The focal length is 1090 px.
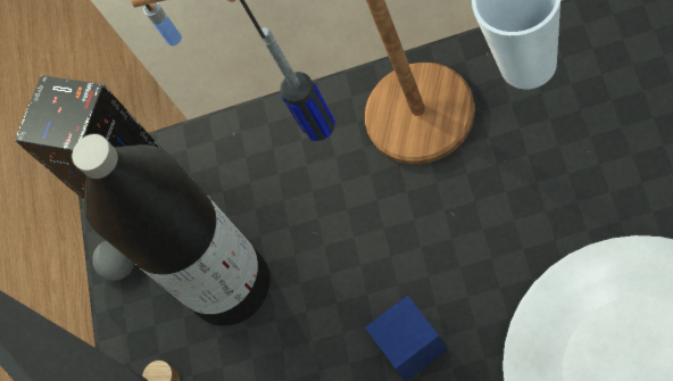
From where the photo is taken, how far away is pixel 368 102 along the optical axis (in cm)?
113.0

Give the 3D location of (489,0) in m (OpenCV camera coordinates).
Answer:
(0.117, -0.145, 0.836)

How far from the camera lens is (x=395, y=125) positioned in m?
1.112

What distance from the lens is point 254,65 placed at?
169.0 cm

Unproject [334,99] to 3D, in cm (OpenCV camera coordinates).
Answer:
(-0.2, -9.6, 115.9)

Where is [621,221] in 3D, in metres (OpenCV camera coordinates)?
(0.268, 0.029, 1.026)

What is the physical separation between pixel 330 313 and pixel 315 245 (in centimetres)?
7.5

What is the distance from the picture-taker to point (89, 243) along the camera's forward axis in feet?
3.818

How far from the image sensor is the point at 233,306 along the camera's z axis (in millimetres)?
1046

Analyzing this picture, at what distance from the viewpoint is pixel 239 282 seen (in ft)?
3.358

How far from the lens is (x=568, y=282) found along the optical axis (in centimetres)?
99.8

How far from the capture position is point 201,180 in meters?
1.160

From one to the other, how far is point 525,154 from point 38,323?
52.4 centimetres

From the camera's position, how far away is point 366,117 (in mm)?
1125
